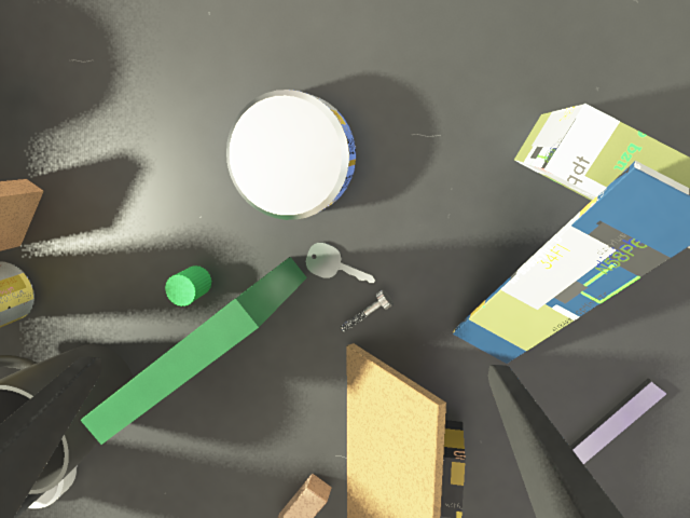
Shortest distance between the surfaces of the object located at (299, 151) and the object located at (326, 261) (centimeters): 2.3
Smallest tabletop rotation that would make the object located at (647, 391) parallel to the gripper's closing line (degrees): 54
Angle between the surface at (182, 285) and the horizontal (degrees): 0
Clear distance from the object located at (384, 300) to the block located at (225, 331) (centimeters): 4.4
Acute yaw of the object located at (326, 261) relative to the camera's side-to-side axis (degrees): 20
